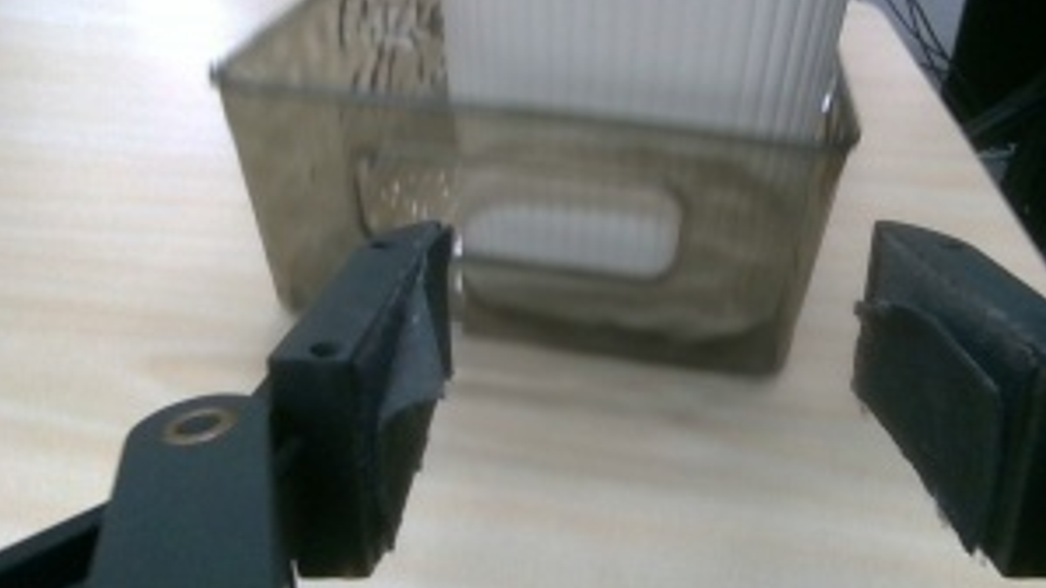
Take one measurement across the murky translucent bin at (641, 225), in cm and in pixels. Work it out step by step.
Actual span ≈ 15.4 cm
Edge pixels: (219, 66), (814, 262)
Span in pixels = √((814 - 219)² + (262 - 66)²) = 626 px
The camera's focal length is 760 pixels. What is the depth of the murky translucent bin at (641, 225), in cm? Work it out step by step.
Distance = focal length × actual span / span in pixels = 760 × 15.4 / 626 = 18.7 cm
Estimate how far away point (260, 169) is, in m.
0.198
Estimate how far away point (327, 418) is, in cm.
7.0
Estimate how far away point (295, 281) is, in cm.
21.9
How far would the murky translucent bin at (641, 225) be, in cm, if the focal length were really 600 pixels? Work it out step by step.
Distance = focal length × actual span / span in pixels = 600 × 15.4 / 626 = 14.8 cm
